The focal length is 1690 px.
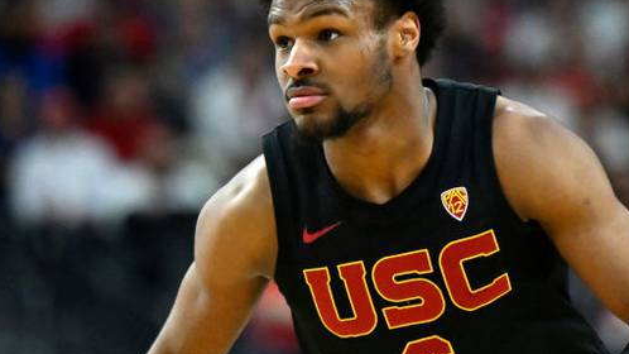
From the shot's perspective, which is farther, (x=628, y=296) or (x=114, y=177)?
(x=114, y=177)

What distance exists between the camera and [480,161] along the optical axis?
4553 millimetres

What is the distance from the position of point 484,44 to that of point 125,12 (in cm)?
256

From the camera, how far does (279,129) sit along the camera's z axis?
190 inches

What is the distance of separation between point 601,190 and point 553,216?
0.47ft

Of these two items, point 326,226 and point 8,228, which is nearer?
point 326,226

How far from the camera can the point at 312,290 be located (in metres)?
4.68

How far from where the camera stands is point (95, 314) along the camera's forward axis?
10.2 metres

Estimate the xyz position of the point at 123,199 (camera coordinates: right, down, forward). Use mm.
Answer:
(-1204, 139, 10686)

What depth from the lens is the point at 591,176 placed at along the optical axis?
14.5ft

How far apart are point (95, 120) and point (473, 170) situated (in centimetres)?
686

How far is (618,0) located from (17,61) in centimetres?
445

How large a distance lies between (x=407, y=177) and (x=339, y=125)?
0.95 feet

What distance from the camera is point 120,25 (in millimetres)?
11669

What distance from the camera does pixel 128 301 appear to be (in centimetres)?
1014

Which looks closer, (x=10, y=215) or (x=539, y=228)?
(x=539, y=228)

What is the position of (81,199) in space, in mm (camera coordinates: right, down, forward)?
(-1464, 139, 10681)

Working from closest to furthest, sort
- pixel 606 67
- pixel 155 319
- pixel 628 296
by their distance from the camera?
pixel 628 296
pixel 155 319
pixel 606 67

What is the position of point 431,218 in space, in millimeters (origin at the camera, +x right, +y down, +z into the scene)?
(314, 111, 4538)

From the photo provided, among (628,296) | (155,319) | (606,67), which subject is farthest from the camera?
(606,67)

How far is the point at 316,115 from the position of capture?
14.5ft

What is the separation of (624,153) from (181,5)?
3.37 metres

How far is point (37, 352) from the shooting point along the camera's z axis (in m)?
10.00
